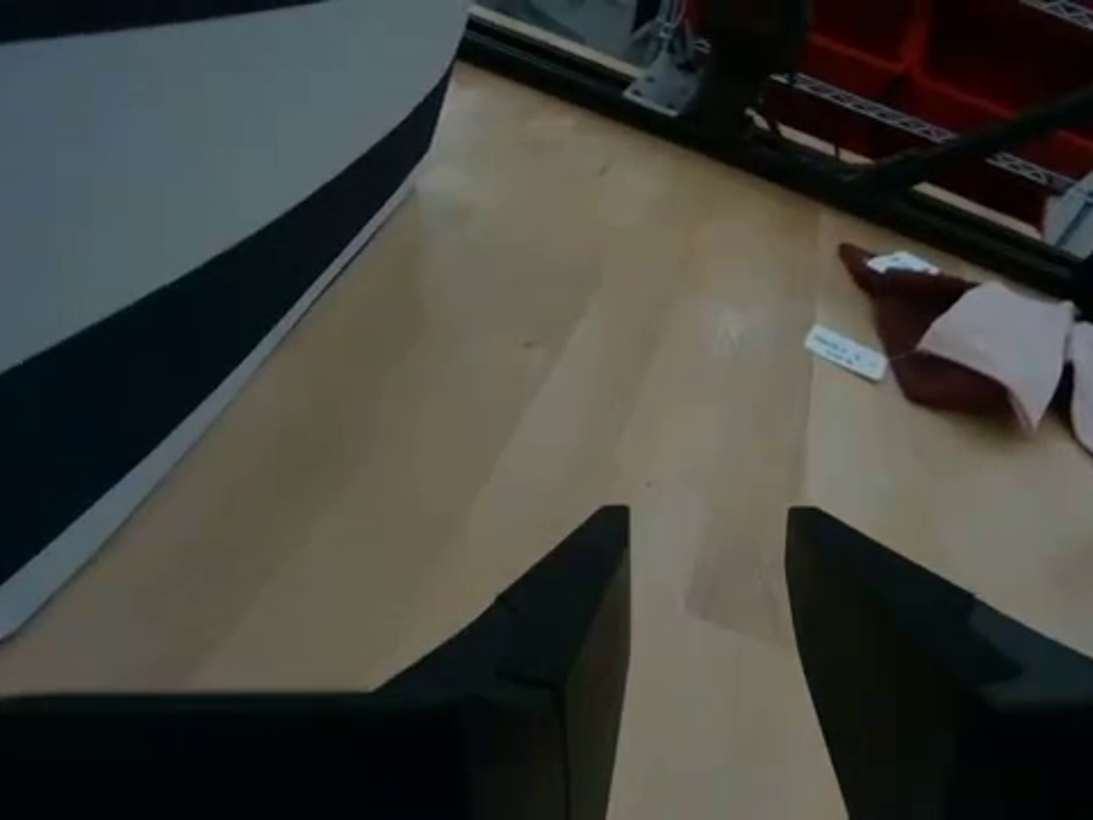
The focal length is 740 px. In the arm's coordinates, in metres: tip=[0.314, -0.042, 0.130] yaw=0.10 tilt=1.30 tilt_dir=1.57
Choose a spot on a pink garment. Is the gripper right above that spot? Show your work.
Pink garment: at (1012, 333)
Spot straight below the gripper: below the image
Offset right in the image ≈ 0.248 m
Offset up in the image ≈ 0.310 m
Image right, in the arm's axes = (cos(yaw), sin(yaw)) = (cos(0.10), sin(0.10)) = (0.995, 0.100)
Image up, in the arm's axes = (-sin(yaw), cos(yaw)) = (-0.100, 0.995)
Move = offset right × image right + offset up × image up = 0.248 × (0.995, 0.100) + 0.310 × (-0.100, 0.995) = (0.216, 0.333) m
Goal = tip + move = (0.314, -0.042) + (0.216, 0.333) = (0.530, 0.291) m
Distance to move = √(0.216² + 0.333²) = 0.397 m
Lined up (within 0.02 m)? 0.397 ≥ 0.02, so no
